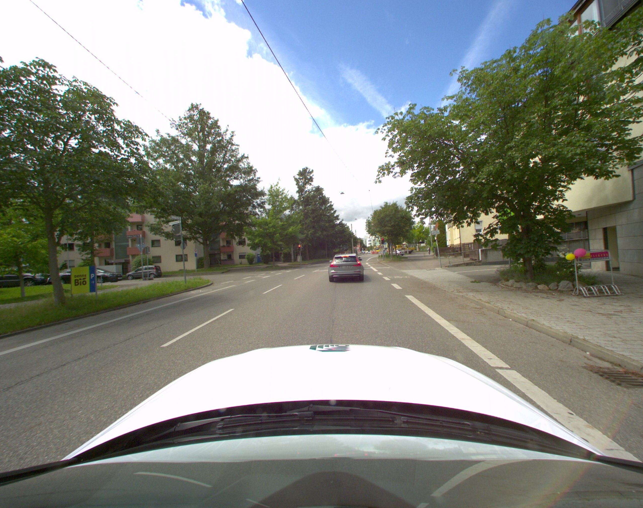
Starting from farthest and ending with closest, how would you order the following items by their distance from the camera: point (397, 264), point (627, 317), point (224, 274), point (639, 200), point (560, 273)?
1. point (224, 274)
2. point (397, 264)
3. point (639, 200)
4. point (560, 273)
5. point (627, 317)

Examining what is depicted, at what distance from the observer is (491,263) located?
18.7 metres

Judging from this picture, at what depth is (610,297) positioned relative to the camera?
6474 millimetres

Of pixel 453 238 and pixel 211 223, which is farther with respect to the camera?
pixel 453 238

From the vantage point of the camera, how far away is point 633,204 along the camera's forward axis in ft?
29.4

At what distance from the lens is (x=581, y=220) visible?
15028 mm

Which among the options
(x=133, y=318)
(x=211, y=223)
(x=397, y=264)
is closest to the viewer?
(x=133, y=318)

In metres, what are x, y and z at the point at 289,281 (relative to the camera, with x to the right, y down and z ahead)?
(-2.01, 1.67, 15.21)

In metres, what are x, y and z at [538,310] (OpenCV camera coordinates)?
(5.33, 1.36, 5.85)

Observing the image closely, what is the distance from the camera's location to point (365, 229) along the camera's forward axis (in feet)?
163

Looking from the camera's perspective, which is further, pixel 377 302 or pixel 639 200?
pixel 639 200

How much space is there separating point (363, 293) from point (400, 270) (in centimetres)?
1003

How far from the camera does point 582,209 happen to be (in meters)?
11.3

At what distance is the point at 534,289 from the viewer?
8174 mm

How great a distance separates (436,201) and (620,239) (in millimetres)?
8249

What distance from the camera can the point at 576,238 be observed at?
19815 mm

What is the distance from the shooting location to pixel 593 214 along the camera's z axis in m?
11.8

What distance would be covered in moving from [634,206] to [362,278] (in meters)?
10.9

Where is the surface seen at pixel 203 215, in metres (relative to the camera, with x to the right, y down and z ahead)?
(-14.79, -4.81, 30.72)

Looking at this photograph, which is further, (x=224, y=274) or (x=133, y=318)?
(x=224, y=274)

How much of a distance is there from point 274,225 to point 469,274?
22.4 meters

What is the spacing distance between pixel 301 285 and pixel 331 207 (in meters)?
46.1

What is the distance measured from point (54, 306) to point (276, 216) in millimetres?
27781
